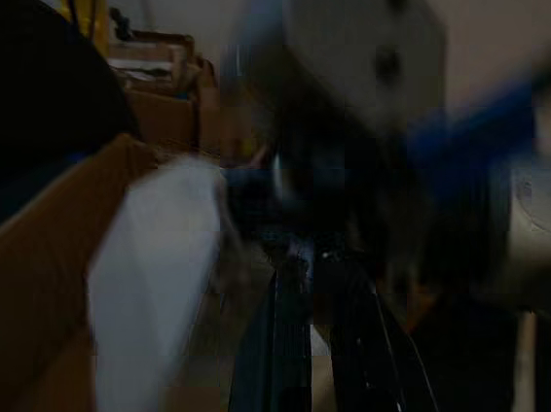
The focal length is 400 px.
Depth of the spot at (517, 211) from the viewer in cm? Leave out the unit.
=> 14.5
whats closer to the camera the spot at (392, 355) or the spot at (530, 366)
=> spot at (392, 355)
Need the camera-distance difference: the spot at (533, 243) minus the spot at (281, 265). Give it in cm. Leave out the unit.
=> 4.6
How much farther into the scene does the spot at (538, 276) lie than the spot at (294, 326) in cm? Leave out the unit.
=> 6.9
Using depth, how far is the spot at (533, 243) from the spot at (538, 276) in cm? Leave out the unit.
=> 1.4
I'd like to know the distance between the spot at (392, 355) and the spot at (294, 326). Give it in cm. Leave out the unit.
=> 1.9
